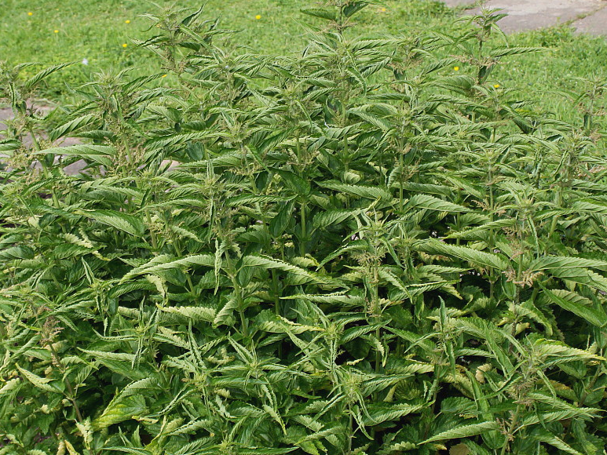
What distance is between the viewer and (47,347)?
2511 millimetres

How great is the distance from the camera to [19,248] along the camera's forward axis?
2.54m

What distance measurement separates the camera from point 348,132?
248 centimetres

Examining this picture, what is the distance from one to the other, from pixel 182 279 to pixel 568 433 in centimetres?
138

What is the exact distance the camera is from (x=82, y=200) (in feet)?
8.55

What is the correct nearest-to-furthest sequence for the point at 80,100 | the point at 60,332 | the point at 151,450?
the point at 151,450, the point at 60,332, the point at 80,100

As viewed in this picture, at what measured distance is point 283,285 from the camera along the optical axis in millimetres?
2401

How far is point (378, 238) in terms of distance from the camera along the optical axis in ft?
6.67

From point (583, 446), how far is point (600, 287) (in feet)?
1.62

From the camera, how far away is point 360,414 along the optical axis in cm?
214

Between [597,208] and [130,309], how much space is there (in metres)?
1.55

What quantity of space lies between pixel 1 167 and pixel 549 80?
4.27 meters

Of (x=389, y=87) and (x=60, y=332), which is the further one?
(x=389, y=87)

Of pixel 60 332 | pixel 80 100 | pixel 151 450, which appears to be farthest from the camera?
pixel 80 100

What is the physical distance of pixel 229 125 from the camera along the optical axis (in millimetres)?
2094

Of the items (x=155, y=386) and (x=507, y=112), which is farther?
(x=507, y=112)

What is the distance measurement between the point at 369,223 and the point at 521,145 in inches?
34.2

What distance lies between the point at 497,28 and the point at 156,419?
1.90 metres

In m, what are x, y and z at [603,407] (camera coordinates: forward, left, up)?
(2.27, -0.98, -0.59)

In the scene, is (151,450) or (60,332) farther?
(60,332)

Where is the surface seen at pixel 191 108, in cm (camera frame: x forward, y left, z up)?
(251, 41, 44)

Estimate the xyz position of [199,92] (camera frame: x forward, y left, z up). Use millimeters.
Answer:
(2539, 391, 503)

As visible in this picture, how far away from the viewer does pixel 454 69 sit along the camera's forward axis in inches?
233
